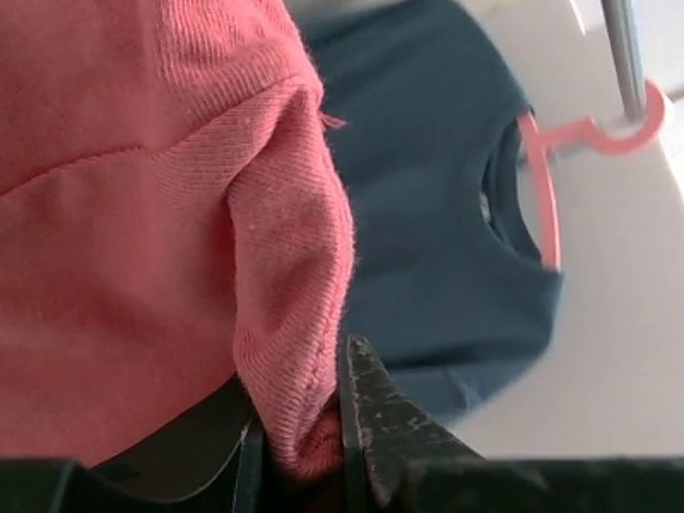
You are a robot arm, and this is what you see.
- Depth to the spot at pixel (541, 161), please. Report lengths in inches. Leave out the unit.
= 25.7
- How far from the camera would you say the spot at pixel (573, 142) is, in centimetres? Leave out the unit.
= 65.0
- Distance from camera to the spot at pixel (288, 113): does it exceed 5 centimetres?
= Yep
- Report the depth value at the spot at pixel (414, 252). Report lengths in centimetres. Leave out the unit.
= 68.6
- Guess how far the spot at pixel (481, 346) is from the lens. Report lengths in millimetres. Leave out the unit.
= 627
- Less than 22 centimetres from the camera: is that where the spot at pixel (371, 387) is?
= Yep
